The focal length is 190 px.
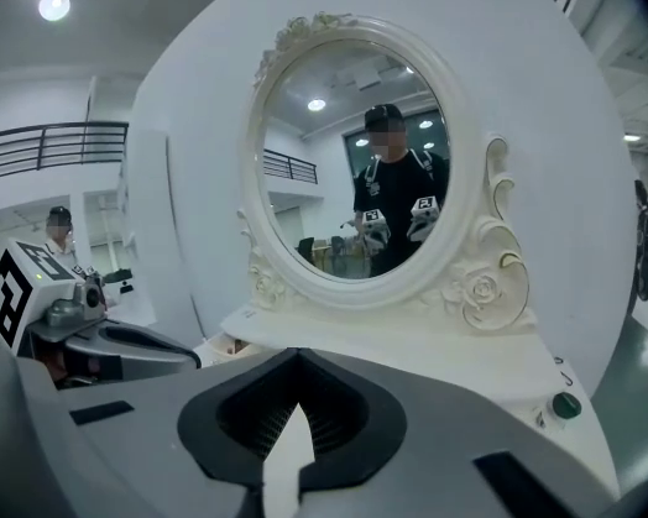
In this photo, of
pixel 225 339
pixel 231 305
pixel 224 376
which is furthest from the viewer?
pixel 231 305

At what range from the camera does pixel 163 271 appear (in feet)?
2.78

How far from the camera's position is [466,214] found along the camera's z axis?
0.827 feet

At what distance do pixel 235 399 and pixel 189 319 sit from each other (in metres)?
1.25

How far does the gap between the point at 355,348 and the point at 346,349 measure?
0.02 meters

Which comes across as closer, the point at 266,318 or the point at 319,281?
the point at 319,281

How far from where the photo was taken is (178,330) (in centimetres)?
89.1

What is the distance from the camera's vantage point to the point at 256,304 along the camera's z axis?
1.855 feet

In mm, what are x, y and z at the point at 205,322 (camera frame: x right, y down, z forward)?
(-690, 378, 948)

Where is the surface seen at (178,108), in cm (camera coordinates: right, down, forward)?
(-80.9, -87.3, 70.3)

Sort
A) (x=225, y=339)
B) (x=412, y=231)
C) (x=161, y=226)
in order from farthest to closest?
(x=161, y=226), (x=225, y=339), (x=412, y=231)

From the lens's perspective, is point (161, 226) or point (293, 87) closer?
point (293, 87)

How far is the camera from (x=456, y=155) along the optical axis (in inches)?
9.69

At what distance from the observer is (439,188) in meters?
0.29

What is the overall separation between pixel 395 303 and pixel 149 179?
1.32m

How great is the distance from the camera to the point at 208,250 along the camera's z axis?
73.5cm

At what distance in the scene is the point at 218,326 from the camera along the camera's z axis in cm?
86.5

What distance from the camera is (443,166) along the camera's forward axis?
276mm

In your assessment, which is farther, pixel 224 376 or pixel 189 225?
pixel 189 225

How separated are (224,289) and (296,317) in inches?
16.45

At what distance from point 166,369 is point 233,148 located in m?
0.64

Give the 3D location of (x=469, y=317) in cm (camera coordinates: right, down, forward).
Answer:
(25.2, 9.9, 27.8)

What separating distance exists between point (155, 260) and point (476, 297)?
1.31 metres
